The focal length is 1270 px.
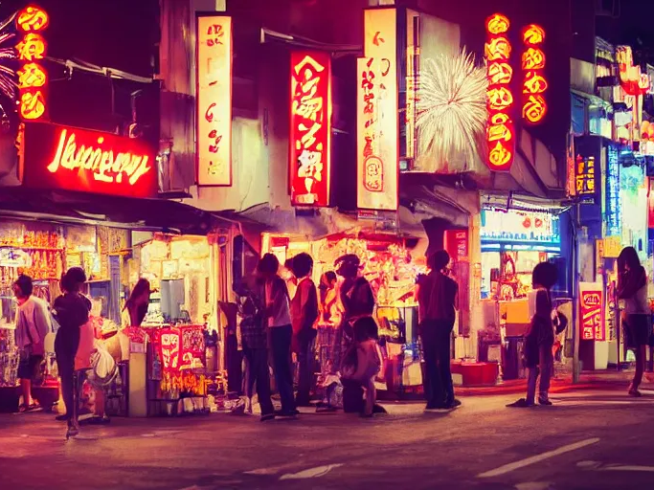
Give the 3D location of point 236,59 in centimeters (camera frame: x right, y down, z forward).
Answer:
(-175, -359, 2464)

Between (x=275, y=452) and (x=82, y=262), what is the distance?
32.1 ft

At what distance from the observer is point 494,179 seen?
102 feet

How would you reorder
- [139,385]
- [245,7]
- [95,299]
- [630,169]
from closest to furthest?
1. [139,385]
2. [95,299]
3. [245,7]
4. [630,169]

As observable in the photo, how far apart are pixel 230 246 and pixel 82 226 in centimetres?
307

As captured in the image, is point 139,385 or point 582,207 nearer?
point 139,385

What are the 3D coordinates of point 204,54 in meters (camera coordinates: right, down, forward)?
(-2.18, -3.39, 22.57)

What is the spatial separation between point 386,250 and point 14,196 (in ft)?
26.1

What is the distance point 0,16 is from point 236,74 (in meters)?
5.77

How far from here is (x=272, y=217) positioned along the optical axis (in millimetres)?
24529

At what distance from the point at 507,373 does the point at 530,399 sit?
26.1 ft

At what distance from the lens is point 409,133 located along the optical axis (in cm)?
2730

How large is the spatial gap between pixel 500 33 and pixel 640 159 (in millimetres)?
9902

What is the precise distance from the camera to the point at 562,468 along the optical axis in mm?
10818

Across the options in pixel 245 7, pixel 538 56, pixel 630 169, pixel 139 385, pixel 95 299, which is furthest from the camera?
pixel 630 169

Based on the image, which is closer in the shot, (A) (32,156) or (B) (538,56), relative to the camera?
(A) (32,156)

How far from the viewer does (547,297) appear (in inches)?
684

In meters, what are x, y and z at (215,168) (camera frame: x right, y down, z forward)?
(-1.96, -1.34, 22.42)

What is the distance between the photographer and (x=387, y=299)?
23.6 m

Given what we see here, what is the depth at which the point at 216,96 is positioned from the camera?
22432 mm

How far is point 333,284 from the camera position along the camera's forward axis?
70.6 ft

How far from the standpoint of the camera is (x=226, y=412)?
1775cm

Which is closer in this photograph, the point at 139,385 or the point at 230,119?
the point at 139,385
